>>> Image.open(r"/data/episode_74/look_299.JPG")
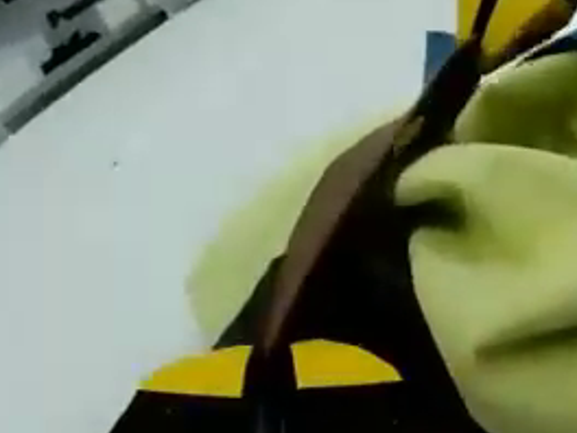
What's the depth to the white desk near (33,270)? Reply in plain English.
Approximately 328 millimetres.
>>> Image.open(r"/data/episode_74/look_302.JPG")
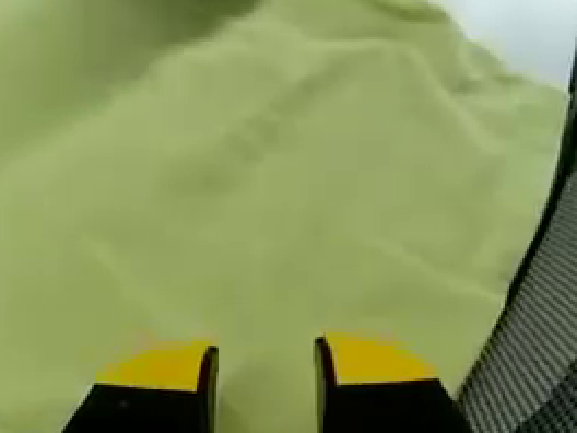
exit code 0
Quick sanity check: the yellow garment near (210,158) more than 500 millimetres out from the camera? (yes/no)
No
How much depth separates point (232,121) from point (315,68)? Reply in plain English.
by 35 millimetres
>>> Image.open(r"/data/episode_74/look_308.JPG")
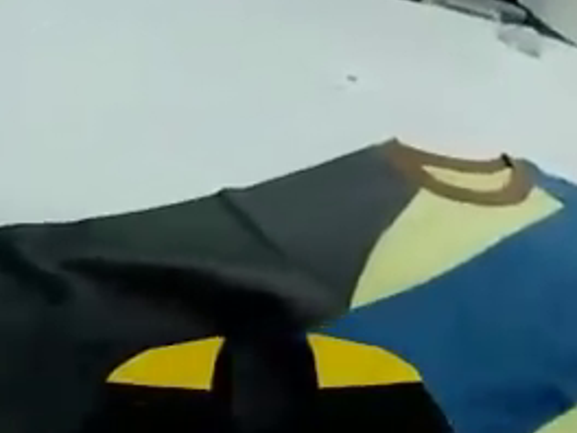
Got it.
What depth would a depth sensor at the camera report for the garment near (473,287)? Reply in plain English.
Its depth is about 232 millimetres.
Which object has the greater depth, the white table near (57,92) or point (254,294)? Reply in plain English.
The white table near (57,92), I'd say.
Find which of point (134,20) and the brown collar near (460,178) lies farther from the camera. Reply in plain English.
Point (134,20) is the farther one.
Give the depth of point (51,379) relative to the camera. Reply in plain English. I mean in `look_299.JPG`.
About 222 millimetres.
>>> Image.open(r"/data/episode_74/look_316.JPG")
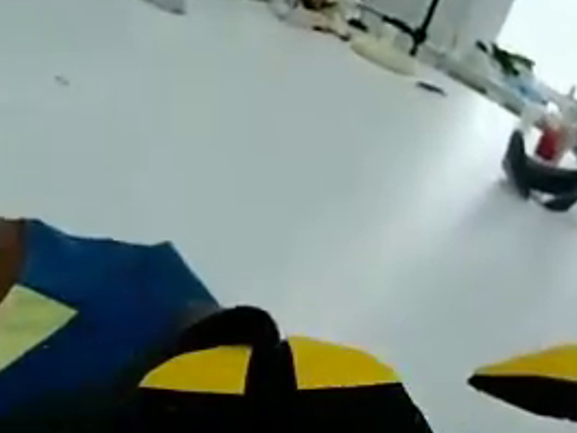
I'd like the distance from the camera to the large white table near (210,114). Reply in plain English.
Estimated at 448 millimetres.
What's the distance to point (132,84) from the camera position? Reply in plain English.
Looks like 429 millimetres.
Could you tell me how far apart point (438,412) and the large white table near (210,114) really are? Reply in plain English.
Around 340 millimetres, point to point.
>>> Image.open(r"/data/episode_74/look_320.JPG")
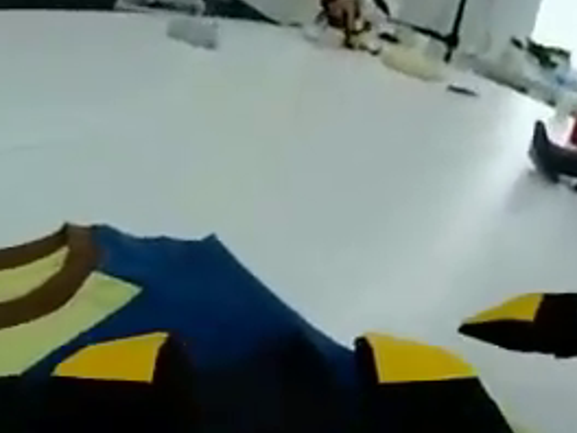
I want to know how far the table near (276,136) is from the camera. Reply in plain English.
Its depth is about 541 millimetres.
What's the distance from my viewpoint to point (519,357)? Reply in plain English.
Close to 294 millimetres.
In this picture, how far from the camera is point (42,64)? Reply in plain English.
Around 545 millimetres.
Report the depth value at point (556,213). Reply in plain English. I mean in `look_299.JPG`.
About 97 millimetres.
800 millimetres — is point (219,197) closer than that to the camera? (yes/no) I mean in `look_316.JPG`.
Yes
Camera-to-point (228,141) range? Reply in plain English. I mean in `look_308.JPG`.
309 millimetres, roughly.
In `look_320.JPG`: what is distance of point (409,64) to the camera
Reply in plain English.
Maybe 1263 millimetres.
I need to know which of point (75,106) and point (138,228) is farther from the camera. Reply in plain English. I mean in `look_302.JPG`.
I'd go with point (75,106).
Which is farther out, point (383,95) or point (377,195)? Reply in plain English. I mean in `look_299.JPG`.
Point (383,95), by depth.
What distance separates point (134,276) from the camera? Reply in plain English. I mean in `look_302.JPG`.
Close to 162 millimetres.
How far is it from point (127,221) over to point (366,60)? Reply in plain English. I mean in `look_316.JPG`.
Around 1011 millimetres.
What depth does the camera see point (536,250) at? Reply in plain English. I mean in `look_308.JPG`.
Roughly 271 millimetres from the viewpoint.
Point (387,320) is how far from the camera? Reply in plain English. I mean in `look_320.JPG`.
304 millimetres.
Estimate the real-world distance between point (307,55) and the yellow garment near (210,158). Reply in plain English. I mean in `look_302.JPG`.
About 99 millimetres, straight-line.
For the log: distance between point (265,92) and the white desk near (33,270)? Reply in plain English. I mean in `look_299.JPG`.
Roughly 250 millimetres.
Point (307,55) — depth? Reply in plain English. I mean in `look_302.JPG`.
Roughly 258 millimetres from the viewpoint.
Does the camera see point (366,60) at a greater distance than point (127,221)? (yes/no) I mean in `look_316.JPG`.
Yes
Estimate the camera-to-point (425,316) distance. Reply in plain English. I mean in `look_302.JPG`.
Roughly 173 millimetres from the viewpoint.
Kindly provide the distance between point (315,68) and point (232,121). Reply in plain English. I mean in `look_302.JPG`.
About 66 millimetres, straight-line.
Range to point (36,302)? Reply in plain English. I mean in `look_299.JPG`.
About 289 millimetres from the camera.
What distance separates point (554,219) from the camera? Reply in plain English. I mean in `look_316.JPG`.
Roughly 648 millimetres from the viewpoint.
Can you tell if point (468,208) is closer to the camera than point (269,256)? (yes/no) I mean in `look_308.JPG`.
No
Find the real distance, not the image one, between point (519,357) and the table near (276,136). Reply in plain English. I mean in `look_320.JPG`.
My estimate is 364 millimetres.
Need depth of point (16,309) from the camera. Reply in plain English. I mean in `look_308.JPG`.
About 162 millimetres from the camera.
